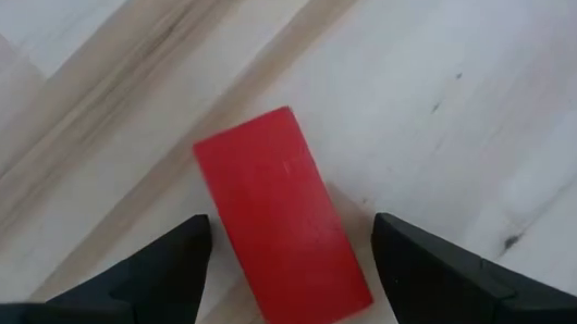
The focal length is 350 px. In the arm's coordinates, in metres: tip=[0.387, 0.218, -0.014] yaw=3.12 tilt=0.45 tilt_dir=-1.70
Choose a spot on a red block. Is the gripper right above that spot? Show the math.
Red block: at (284, 225)
Spot straight below the gripper: (292, 231)
Error right in the image ≈ -0.006 m
Error up in the image ≈ 0.003 m
Image right, in the arm's axes = (cos(yaw), sin(yaw)) = (cos(3.12), sin(3.12)) = (-1.000, 0.022)
Image up, in the arm's axes = (-sin(yaw), cos(yaw)) = (-0.022, -1.000)
Move = error right × image right + error up × image up = -0.006 × (-1.000, 0.022) + 0.003 × (-0.022, -1.000) = (0.006, -0.003) m
Target = tip + move = (0.387, 0.218) + (0.006, -0.003) = (0.393, 0.215) m
Distance to move = √(0.006² + (-0.003)²) = 0.007 m
Lined up (within 0.02 m)? 0.007 < 0.02, so yes
